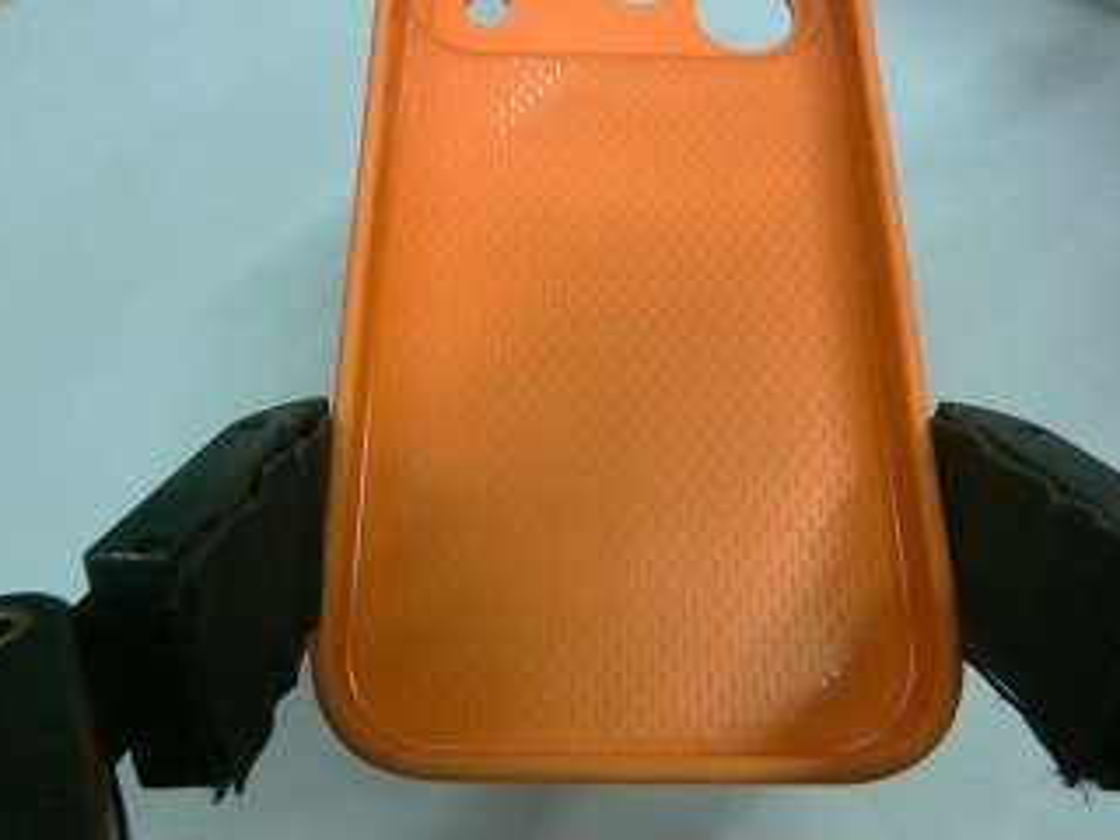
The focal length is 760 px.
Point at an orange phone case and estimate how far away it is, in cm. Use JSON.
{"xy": [642, 593], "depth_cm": 8.9}
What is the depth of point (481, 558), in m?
0.091
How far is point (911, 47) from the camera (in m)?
0.252
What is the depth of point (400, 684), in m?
0.086
